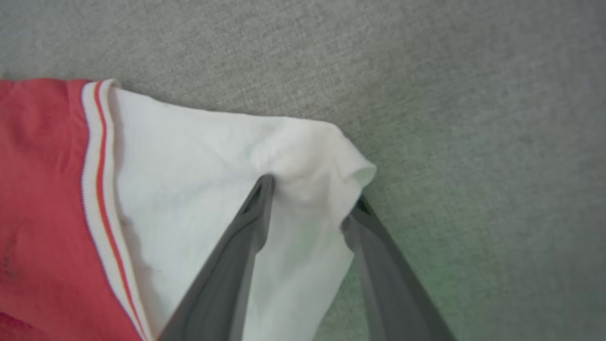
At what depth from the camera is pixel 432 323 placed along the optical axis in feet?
0.176
